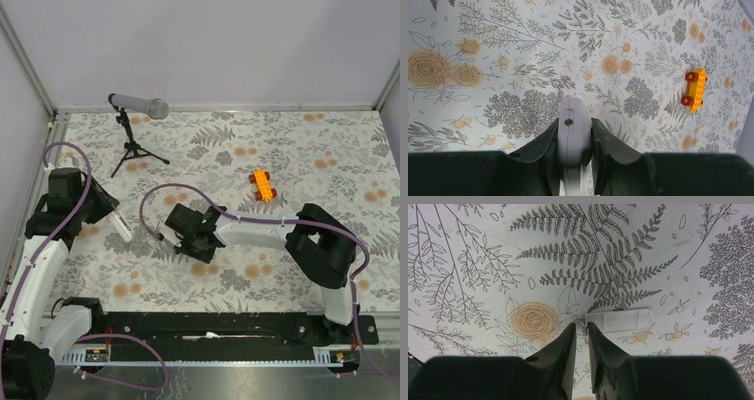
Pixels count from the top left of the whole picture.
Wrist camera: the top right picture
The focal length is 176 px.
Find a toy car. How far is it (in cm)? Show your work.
Pixel: (694, 84)
Edges: (690, 112), (697, 67)
Size in the image = sqrt((697 - 690)**2 + (112 - 67)**2) = 46 px
Physical size ~ 12.0 cm
Distance = focal length * physical size / size in the image = 176 * 12.0 / 46 = 45.9 cm
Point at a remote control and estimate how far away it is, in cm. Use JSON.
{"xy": [573, 131], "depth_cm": 10.2}
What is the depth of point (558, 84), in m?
0.298
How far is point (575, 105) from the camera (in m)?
0.113
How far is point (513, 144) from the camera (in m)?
0.277
